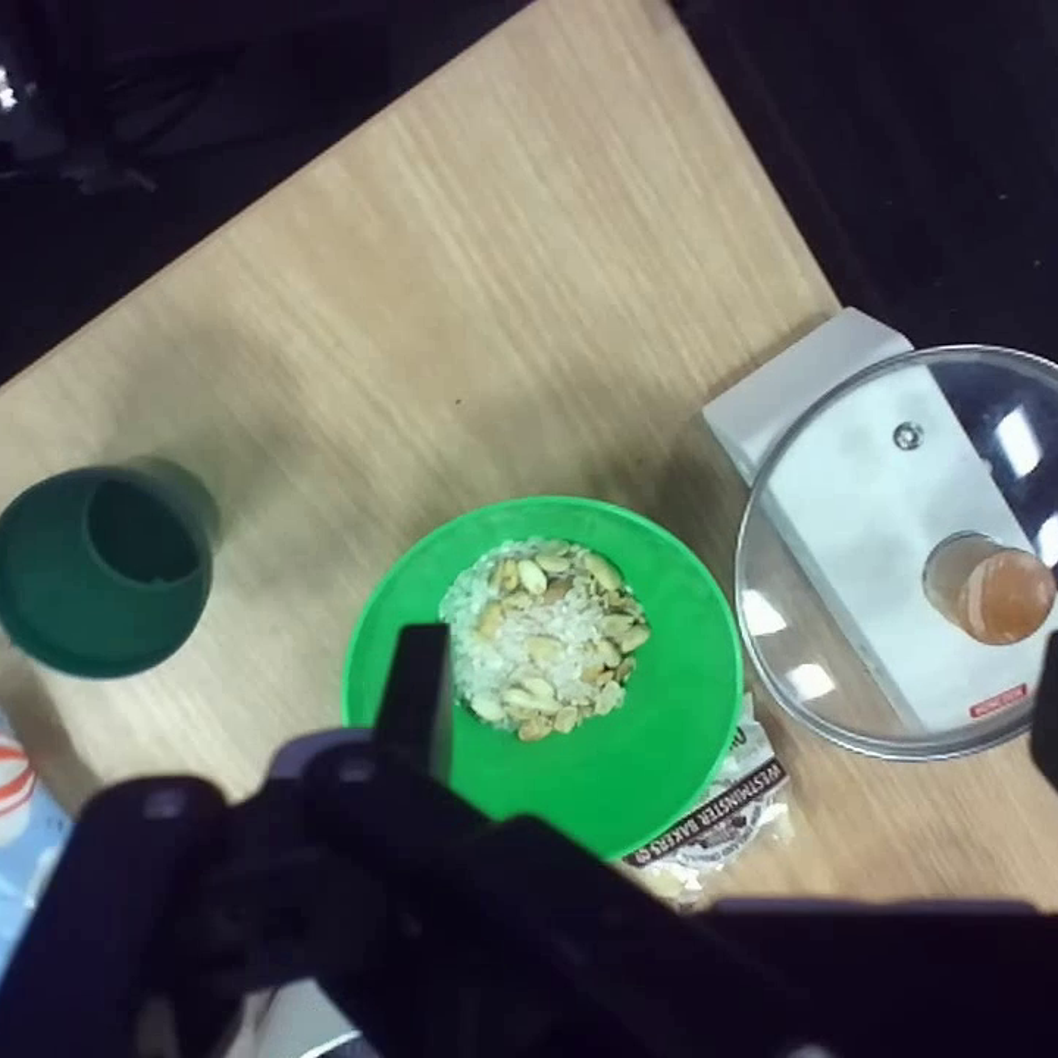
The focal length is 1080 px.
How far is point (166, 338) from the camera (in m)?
0.437
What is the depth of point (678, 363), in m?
0.470
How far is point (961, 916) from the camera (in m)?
0.096
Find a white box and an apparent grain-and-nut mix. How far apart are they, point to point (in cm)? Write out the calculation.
White box: pixel (800, 373), depth ≈ 44.4 cm
Apparent grain-and-nut mix: pixel (547, 638), depth ≈ 47.7 cm
Difference in the image plane ≈ 15.3 cm
Depth difference = 47.7 - 44.4 = 3.3 cm
Straight-line distance = sqrt(difference in the image plane^2 + depth difference^2) = sqrt(15.3^2 + 3.3^2) = 15.7 cm
